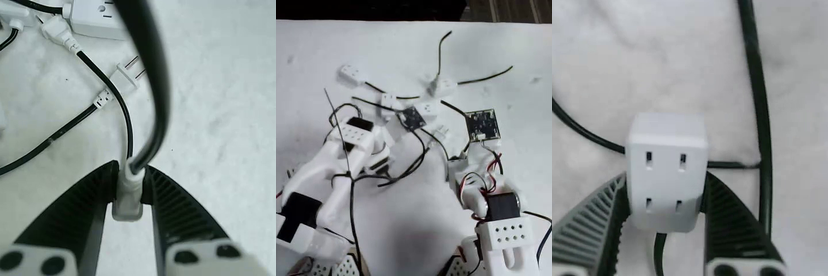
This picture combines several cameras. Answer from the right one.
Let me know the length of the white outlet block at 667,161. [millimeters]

About 48 millimeters.

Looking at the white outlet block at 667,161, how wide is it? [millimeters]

About 29 millimeters.

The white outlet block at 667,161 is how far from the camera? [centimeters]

About 9.7 centimeters.

